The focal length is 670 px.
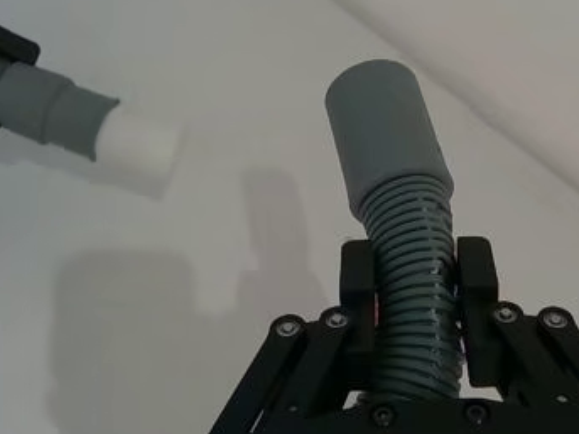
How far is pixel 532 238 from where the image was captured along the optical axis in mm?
437

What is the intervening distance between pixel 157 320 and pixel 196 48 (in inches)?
8.30

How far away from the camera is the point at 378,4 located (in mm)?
561

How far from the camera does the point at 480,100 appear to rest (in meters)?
0.53

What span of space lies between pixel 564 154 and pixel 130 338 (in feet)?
1.19

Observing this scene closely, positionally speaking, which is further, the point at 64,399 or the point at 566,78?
the point at 566,78

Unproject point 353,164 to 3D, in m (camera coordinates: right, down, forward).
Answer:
(0.018, -0.015, 0.186)

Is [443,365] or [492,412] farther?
[443,365]

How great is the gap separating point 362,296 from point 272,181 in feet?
0.83

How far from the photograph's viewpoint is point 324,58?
1.651 feet

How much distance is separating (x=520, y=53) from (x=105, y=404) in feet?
1.26

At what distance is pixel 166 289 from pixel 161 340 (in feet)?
0.09

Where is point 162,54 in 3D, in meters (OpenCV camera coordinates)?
(-0.082, -0.107, 0.448)

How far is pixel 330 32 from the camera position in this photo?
0.52 meters

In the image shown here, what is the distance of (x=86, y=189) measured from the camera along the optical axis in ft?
1.20

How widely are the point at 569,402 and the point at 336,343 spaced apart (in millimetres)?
51

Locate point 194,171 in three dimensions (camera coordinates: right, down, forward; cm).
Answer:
(-5.3, -2.7, 39.5)

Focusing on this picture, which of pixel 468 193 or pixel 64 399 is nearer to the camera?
pixel 64 399

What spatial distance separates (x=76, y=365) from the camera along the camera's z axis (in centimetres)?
30.3

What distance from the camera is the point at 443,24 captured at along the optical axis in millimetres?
526

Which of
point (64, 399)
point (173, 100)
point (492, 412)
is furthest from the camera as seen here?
point (173, 100)

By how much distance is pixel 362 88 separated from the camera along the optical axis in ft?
0.63

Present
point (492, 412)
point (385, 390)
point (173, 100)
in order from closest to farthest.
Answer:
point (492, 412) → point (385, 390) → point (173, 100)
